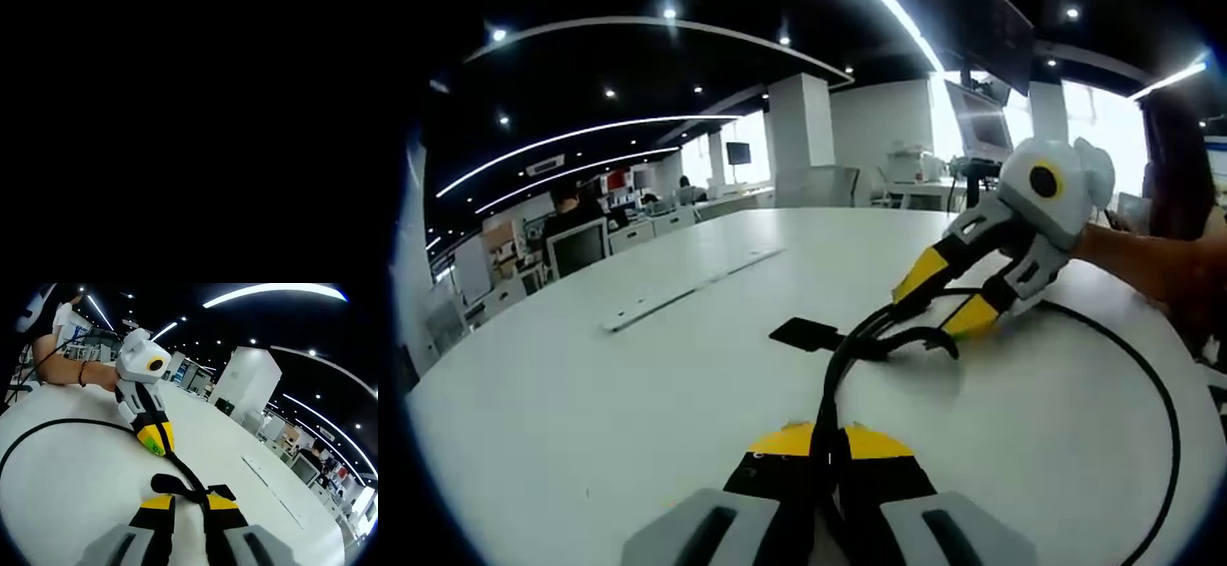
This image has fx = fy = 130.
**Question:** Which one is closer to the lens, pixel (x=287, y=461) or the strip seen at (x=270, y=485), in this image?
**Answer:** It's the strip seen at (x=270, y=485).

**Question:** Which one is closer to the lens, pixel (x=111, y=370) or pixel (x=226, y=381), in this image?
**Answer:** It's pixel (x=111, y=370).

**Question:** Which one is closer to the lens, pixel (x=197, y=428) or pixel (x=256, y=520), in this image?
**Answer:** It's pixel (x=256, y=520).

**Question:** Which one is closer to the lens, pixel (x=268, y=455) or pixel (x=208, y=364), in this image?
**Answer:** It's pixel (x=268, y=455).

**Question:** What is the true 3D distance from pixel (x=197, y=428) to the strip seen at (x=270, y=485)?
**Answer:** I'd say 27.2 cm.

